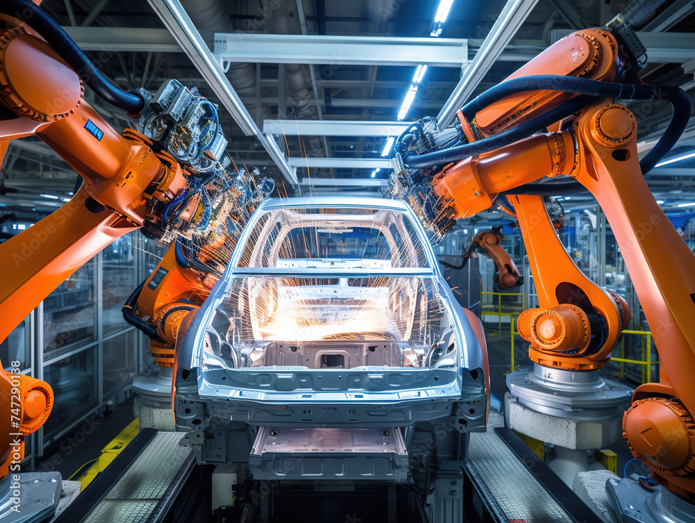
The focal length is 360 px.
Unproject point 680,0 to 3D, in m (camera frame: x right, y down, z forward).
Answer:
(2.84, -2.23, 3.11)

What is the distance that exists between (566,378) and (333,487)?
2147 millimetres

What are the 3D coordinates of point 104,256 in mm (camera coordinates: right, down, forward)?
(-3628, -73, 5430)

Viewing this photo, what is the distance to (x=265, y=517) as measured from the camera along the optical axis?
253cm

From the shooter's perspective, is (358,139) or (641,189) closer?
(641,189)

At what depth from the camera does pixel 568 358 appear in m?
3.09

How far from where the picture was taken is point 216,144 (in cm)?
300

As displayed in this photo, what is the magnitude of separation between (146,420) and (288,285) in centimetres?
189

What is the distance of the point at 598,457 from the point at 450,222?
2.60 metres

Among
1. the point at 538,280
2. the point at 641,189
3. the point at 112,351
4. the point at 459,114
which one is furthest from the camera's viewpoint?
the point at 112,351

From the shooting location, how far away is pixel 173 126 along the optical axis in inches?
99.9

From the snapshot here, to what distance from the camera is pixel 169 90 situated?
249 cm

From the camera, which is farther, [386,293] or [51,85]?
[386,293]

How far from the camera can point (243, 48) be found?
9.17ft

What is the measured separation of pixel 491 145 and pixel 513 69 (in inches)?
130

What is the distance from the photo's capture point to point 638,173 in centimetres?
224

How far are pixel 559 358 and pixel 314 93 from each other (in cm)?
409

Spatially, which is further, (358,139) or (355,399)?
(358,139)

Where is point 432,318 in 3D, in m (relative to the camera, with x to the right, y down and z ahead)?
(0.69, 0.46, 2.94)

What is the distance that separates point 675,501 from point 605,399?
1.06 m

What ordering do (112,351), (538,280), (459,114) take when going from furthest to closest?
(112,351) > (538,280) > (459,114)

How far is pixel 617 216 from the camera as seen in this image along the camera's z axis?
86.9 inches

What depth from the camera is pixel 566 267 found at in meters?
3.15
